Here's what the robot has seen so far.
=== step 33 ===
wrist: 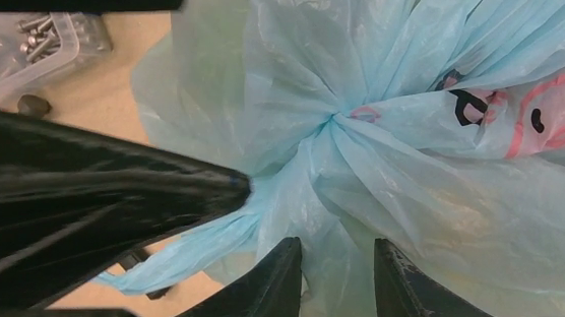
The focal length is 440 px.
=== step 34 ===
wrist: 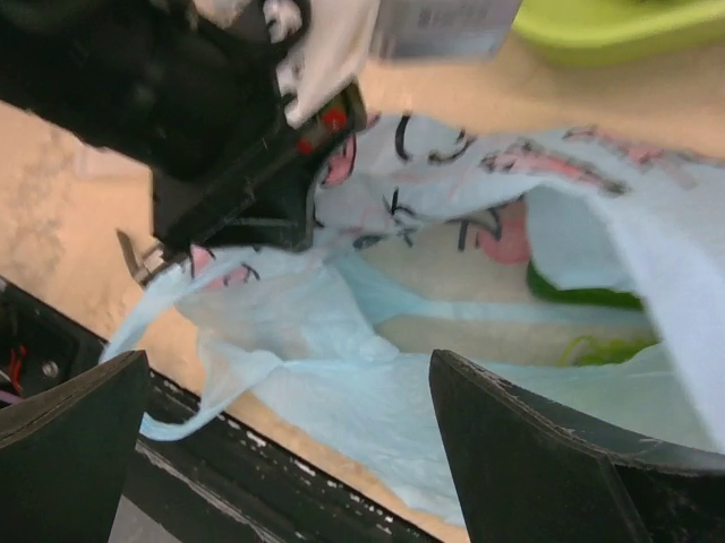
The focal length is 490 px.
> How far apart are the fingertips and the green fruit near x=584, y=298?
24.6 cm
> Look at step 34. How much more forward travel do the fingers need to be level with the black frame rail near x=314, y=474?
6.3 cm
